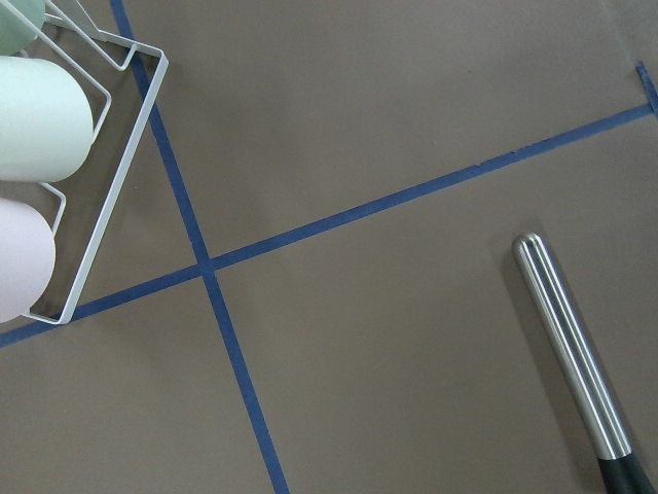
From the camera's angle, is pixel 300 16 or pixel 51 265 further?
pixel 300 16

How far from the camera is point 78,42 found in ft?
1.28

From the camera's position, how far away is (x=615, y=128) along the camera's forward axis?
40.0 cm

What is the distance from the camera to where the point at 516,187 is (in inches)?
15.36

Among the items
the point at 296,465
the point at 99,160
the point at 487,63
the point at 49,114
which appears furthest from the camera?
the point at 487,63

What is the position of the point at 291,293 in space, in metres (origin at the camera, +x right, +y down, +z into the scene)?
(-0.030, 0.034, 0.372)

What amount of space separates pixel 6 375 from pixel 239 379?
0.569ft

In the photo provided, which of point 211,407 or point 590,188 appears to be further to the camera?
point 590,188

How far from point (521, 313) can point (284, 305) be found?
18.7 centimetres

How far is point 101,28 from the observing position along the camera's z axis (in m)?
0.39

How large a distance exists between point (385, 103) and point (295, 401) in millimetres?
249

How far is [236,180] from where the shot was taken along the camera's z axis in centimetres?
38.2

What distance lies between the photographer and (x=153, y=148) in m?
0.38

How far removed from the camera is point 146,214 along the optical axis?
1.234ft

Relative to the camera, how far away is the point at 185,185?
1.248ft

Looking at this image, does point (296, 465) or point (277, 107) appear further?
point (277, 107)

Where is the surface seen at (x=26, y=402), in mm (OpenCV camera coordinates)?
(-226, 114, 354)

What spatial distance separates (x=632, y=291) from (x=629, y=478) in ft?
0.46

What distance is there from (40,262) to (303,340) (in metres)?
0.18

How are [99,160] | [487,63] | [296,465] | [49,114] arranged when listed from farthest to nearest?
[487,63]
[99,160]
[296,465]
[49,114]

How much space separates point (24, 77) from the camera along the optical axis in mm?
256

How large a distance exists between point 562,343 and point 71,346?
14.65 inches

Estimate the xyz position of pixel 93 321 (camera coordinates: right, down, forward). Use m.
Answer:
(-0.180, 0.055, 0.364)
